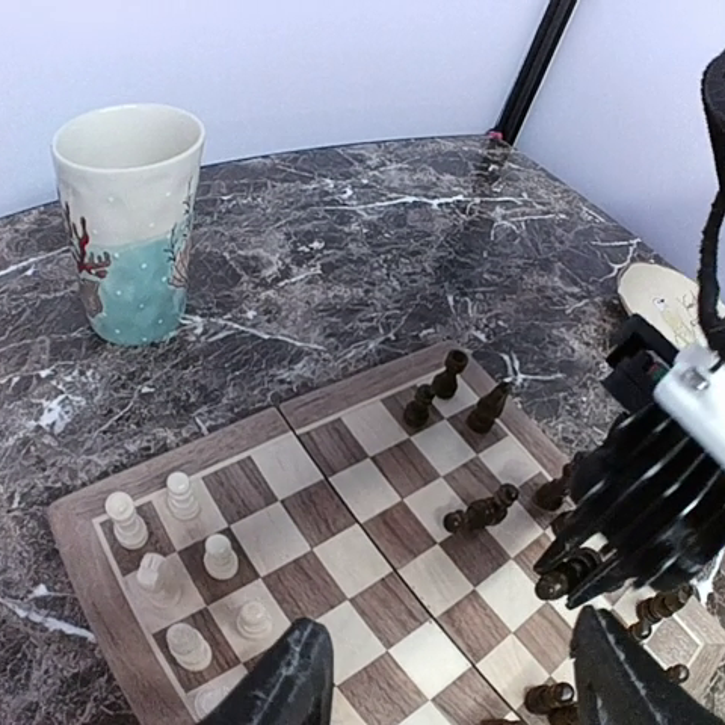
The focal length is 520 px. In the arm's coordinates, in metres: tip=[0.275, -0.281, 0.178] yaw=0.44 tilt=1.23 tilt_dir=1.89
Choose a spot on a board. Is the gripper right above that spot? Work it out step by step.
Board: at (328, 494)
Where the gripper would land: (338, 718)
Error right in the picture ≈ -0.020 m
Error up in the picture ≈ 0.111 m
Picture right, in the arm's axes = (cos(yaw), sin(yaw)) = (cos(0.44), sin(0.44)) = (0.905, 0.426)
Picture up, in the arm's axes = (-sin(yaw), cos(yaw)) = (-0.426, 0.905)
Move = error right · picture right + error up · picture up = -0.020 · (0.905, 0.426) + 0.111 · (-0.426, 0.905) = (-0.065, 0.092) m
Goal = tip + move = (0.275, -0.281) + (-0.065, 0.092) = (0.210, -0.189) m
Distance to move = √((-0.065)² + 0.092²) = 0.113 m
Lined up (within 0.02 m)? 0.113 ≥ 0.02, so no
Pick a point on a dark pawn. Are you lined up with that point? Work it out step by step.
Dark pawn: at (456, 361)
Where the gripper would land: (338, 718)
Error right in the picture ≈ 0.043 m
Error up in the picture ≈ 0.201 m
Picture right, in the arm's axes = (cos(yaw), sin(yaw)) = (cos(0.44), sin(0.44)) = (0.905, 0.426)
Picture up, in the arm's axes = (-sin(yaw), cos(yaw)) = (-0.426, 0.905)
Move = error right · picture right + error up · picture up = 0.043 · (0.905, 0.426) + 0.201 · (-0.426, 0.905) = (-0.047, 0.200) m
Goal = tip + move = (0.275, -0.281) + (-0.047, 0.200) = (0.228, -0.081) m
Distance to move = √((-0.047)² + 0.200²) = 0.205 m
Lined up (within 0.02 m)? 0.205 ≥ 0.02, so no
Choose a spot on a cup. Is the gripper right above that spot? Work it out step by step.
Cup: at (133, 182)
Where the gripper would land: (338, 718)
Error right in the picture ≈ -0.154 m
Error up in the picture ≈ 0.193 m
Picture right, in the arm's axes = (cos(yaw), sin(yaw)) = (cos(0.44), sin(0.44)) = (0.905, 0.426)
Picture up, in the arm's axes = (-sin(yaw), cos(yaw)) = (-0.426, 0.905)
Move = error right · picture right + error up · picture up = -0.154 · (0.905, 0.426) + 0.193 · (-0.426, 0.905) = (-0.222, 0.109) m
Goal = tip + move = (0.275, -0.281) + (-0.222, 0.109) = (0.053, -0.172) m
Distance to move = √((-0.222)² + 0.109²) = 0.247 m
Lined up (within 0.02 m)? 0.247 ≥ 0.02, so no
